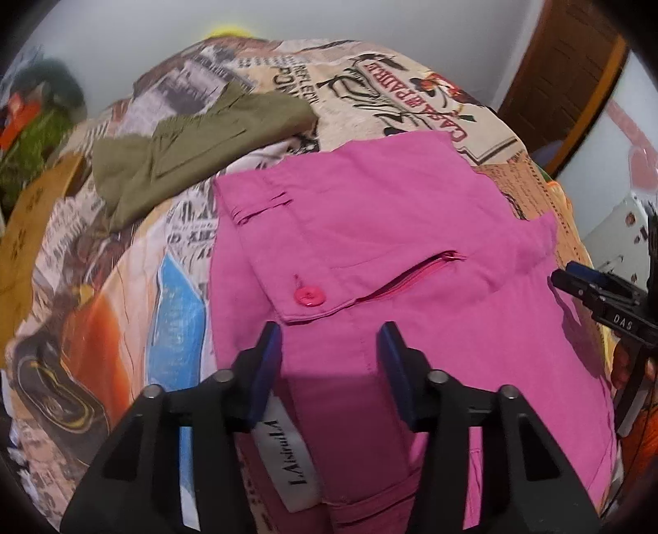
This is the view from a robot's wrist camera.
(1) Estimate the camera's range to the white label at (x=288, y=464).
a. 79 mm
b. 326 mm
c. 160 mm
d. 663 mm
Solution: a
(2) Who's farther from the camera here, the pink button at (x=309, y=295) or the spot at pixel (x=300, y=238)?
a. the pink button at (x=309, y=295)
b. the spot at pixel (x=300, y=238)
Solution: b
(3) Need depth of the spot at pixel (x=509, y=293) from the camera.
a. 107 mm
b. 164 mm
Solution: b
(4) Check whether the distance from the camera to the spot at pixel (x=421, y=391) exceeds 100 mm.
a. No
b. Yes
Solution: a
(5) Which of the spot at pixel (x=234, y=259) and the spot at pixel (x=140, y=244) is at the front, depth-wise?
a. the spot at pixel (x=140, y=244)
b. the spot at pixel (x=234, y=259)
Solution: b
